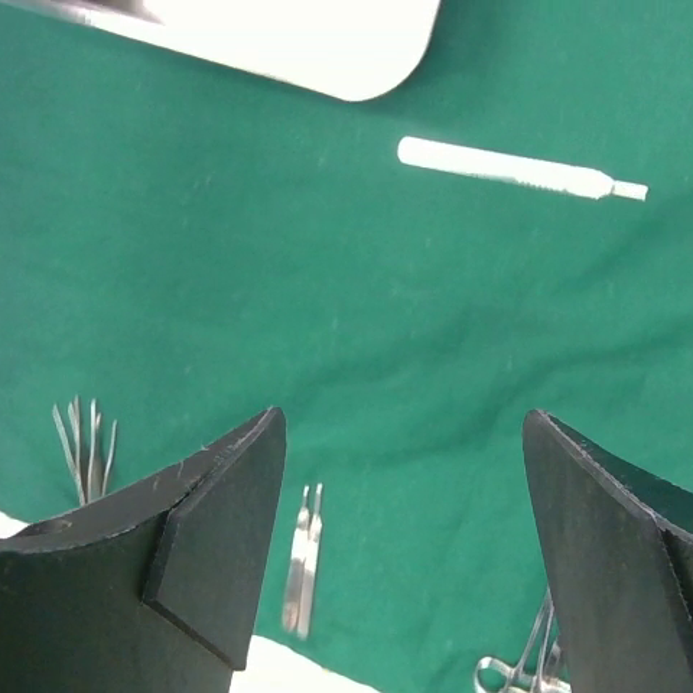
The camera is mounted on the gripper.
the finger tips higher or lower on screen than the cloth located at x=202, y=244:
lower
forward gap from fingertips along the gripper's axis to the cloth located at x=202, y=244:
200 millimeters
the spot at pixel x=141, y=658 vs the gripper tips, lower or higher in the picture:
lower
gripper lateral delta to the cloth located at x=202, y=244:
129 millimeters to the left
